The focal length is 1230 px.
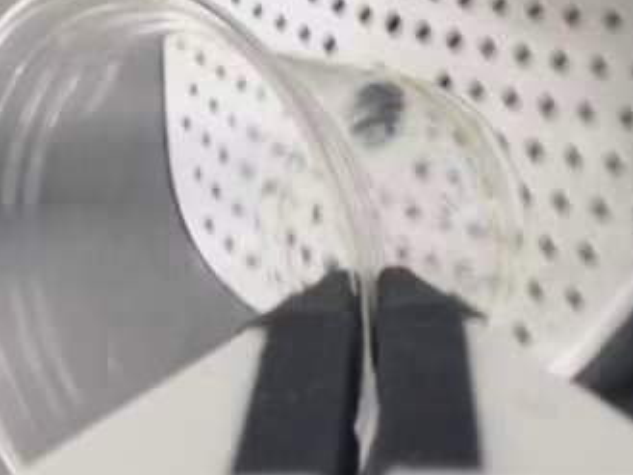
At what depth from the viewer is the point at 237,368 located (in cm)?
9.3

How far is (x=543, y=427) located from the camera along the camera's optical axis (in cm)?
7.9

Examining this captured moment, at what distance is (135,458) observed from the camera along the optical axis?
78 mm

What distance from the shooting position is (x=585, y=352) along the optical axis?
228 millimetres

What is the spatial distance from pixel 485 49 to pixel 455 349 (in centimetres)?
15.9

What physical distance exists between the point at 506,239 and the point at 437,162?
0.91 inches

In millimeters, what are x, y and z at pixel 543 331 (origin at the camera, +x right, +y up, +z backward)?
(43, -18, -233)

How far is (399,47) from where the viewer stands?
261 mm

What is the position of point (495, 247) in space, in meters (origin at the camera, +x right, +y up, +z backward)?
(0.035, -0.002, -0.241)

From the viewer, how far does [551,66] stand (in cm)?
23.4

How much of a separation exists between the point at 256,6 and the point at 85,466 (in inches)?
9.06

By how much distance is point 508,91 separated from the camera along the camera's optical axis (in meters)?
0.241

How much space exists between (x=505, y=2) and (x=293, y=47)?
0.060m

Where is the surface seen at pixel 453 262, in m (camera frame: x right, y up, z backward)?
(0.028, -0.005, -0.247)

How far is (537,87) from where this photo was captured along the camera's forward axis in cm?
23.6

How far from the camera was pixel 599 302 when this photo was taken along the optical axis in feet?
0.739
